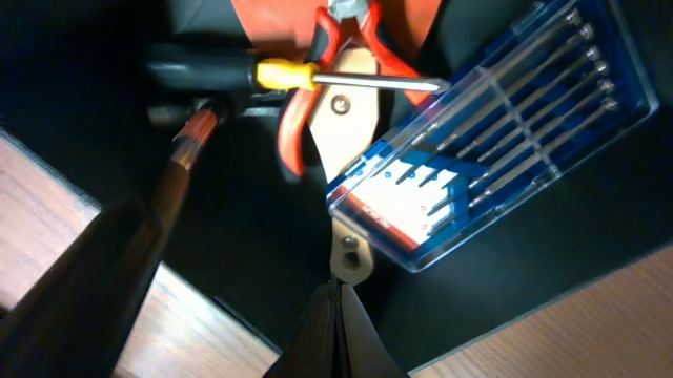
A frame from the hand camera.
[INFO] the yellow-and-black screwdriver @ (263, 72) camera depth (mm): 136
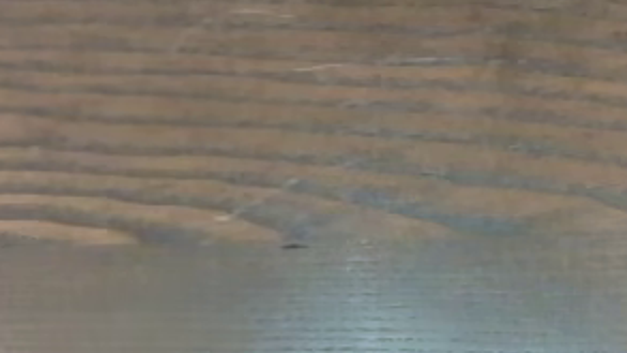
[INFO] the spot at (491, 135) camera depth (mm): 281
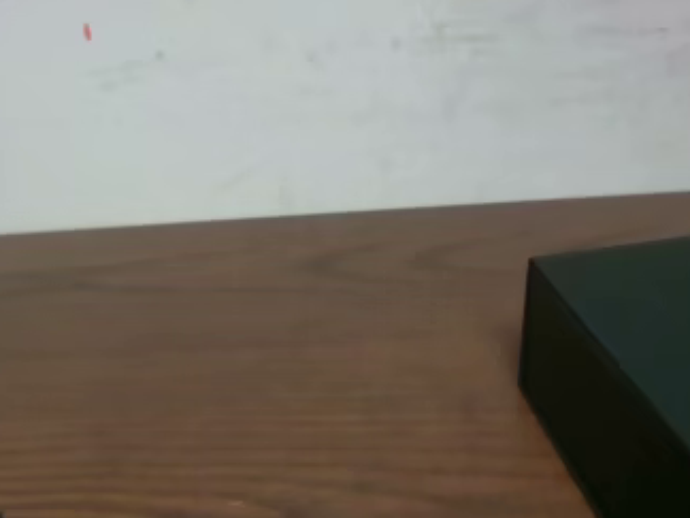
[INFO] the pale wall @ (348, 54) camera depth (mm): 565
